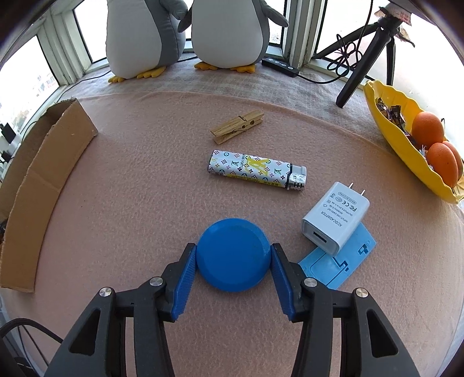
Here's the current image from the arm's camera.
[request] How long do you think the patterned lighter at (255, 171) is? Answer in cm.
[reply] 8.2 cm or so.
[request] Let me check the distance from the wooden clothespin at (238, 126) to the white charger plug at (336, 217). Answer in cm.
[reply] About 12.0 cm.
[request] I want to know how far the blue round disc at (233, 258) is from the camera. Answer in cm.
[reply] The camera is 10.8 cm from the blue round disc at (233, 258).
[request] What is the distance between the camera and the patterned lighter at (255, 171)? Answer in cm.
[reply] The camera is 14.1 cm from the patterned lighter at (255, 171).
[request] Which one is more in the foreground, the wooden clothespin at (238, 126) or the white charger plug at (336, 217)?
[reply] That's the white charger plug.
